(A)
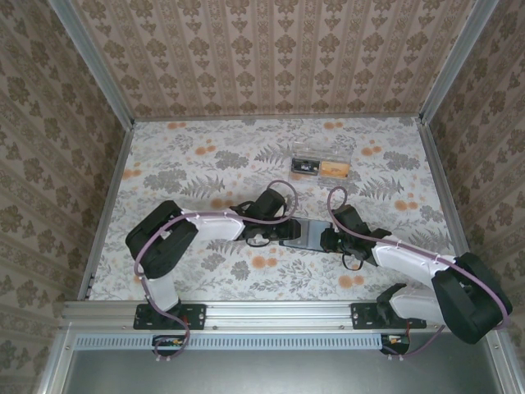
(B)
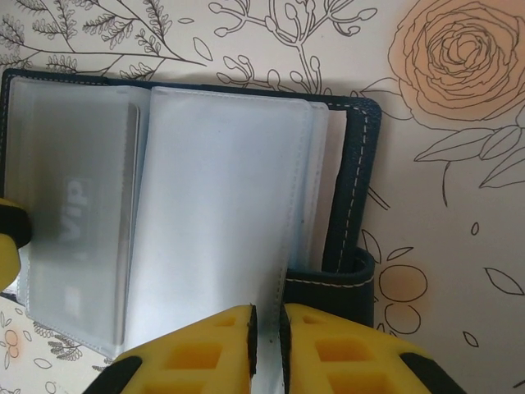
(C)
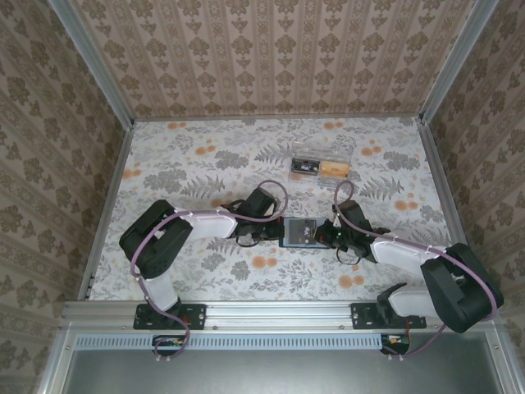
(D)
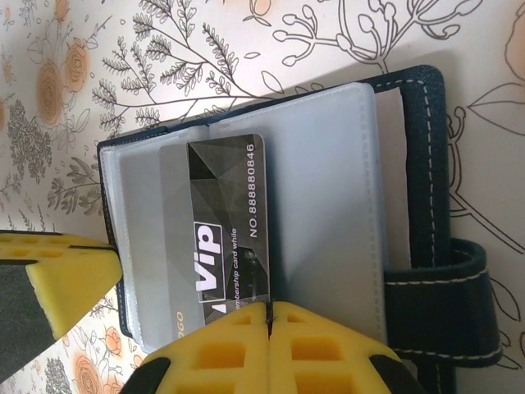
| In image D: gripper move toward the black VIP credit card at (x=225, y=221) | left by 0.013 m, up by 0.022 m, forward by 0.018 m |
